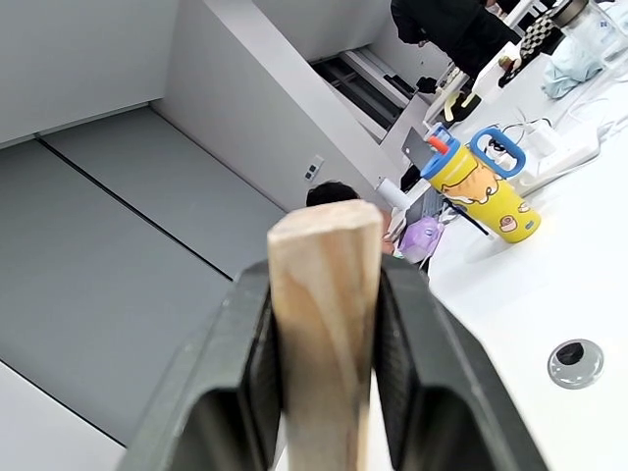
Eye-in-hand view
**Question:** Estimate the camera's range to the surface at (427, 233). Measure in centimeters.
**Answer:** approx. 83.2 centimeters

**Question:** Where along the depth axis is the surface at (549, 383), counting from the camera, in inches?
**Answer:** approx. 12.7 inches

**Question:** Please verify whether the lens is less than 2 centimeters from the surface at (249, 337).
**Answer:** no

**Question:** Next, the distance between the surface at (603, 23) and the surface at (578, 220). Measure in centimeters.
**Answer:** approx. 44.9 centimeters

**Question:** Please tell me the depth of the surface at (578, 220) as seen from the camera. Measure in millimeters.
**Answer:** approx. 447 millimeters

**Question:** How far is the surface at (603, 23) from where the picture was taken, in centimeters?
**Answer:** approx. 55.8 centimeters

